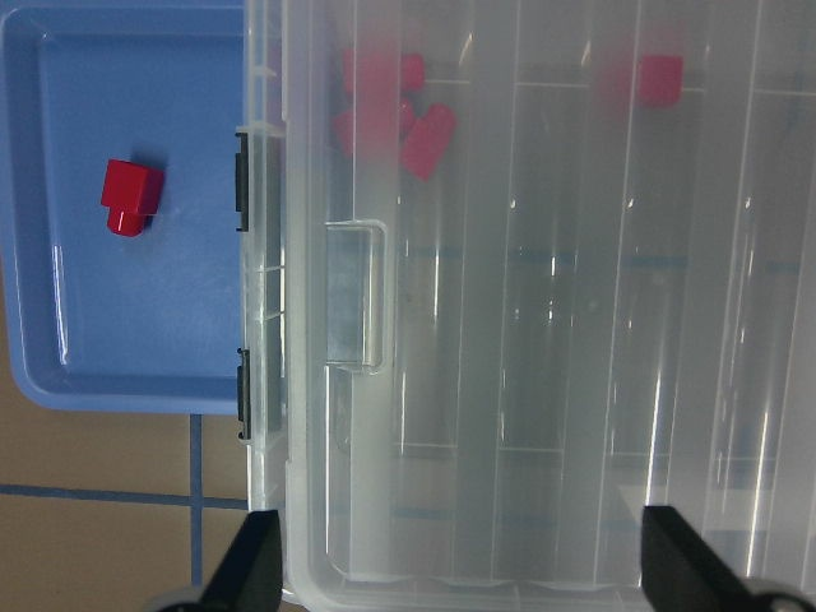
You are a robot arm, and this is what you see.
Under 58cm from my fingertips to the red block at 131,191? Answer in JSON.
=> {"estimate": true}
